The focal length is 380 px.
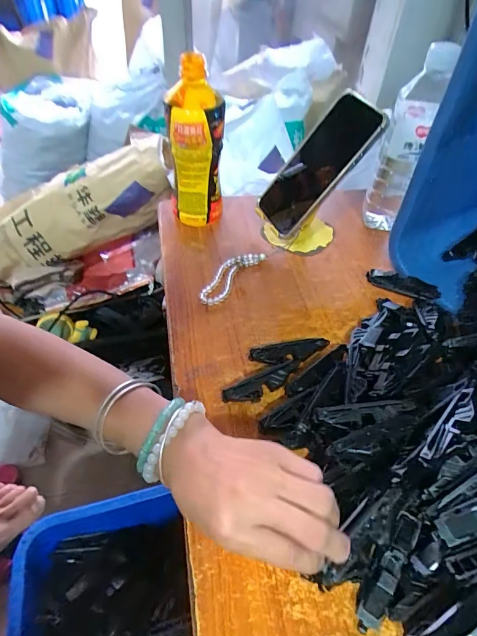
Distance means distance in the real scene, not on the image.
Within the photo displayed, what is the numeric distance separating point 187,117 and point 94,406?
1.065ft

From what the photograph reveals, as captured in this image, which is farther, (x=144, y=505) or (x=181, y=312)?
(x=144, y=505)

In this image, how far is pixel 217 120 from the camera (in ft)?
1.50

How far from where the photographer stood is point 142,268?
80.3cm

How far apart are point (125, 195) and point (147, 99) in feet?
2.01

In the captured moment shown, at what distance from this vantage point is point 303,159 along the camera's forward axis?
58.3 centimetres

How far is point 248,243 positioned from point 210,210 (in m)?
0.07

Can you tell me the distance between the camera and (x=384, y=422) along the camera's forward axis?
29.3 cm

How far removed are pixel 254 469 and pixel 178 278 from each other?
0.27 m

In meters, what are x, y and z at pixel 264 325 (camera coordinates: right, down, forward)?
(0.028, 0.008, 0.417)

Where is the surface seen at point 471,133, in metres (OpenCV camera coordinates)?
(0.252, -0.200, 0.416)

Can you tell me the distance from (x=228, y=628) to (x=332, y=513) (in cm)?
10.9

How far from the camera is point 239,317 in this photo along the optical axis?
0.42 metres

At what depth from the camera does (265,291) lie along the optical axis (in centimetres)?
45.6

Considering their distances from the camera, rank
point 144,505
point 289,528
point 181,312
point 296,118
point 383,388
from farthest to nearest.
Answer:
point 296,118 → point 144,505 → point 181,312 → point 383,388 → point 289,528

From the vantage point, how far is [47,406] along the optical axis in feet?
1.01

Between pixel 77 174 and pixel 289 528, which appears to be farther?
pixel 77 174

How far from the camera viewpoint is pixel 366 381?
33.3 centimetres

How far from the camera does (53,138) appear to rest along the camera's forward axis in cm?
116.8

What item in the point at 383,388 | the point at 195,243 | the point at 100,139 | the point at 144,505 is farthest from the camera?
the point at 100,139

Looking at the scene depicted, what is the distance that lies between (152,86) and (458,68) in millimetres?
1022

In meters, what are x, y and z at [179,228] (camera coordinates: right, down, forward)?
(-0.081, -0.124, 0.533)

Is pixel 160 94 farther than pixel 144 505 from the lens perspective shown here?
Yes
